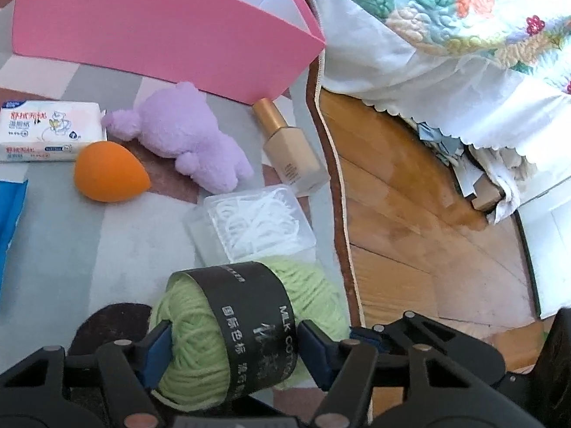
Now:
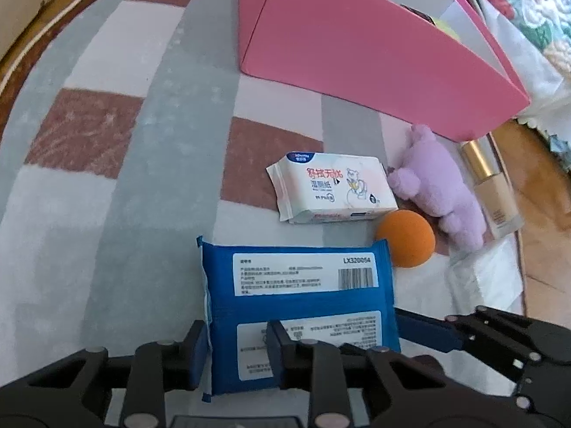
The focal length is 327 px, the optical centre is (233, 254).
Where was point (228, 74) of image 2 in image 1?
[1, 55]
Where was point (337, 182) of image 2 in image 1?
[37, 122]
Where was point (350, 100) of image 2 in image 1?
[109, 67]
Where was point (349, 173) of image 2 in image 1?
[55, 114]
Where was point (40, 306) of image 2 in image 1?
out of view
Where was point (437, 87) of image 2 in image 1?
[193, 39]
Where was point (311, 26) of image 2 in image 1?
[54, 1]
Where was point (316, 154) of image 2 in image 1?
[28, 102]
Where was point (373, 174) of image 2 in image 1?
[83, 115]
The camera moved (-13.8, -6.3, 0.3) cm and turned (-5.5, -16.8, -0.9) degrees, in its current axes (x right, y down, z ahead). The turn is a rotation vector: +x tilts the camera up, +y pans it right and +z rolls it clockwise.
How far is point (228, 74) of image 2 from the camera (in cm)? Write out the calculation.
In image 1: (1, 55)
Lens distortion: too large to triangulate
Depth ≈ 22.4 cm
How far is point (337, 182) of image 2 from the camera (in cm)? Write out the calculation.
In image 1: (37, 122)
Lens distortion: too large to triangulate
Depth ≈ 19.3 cm
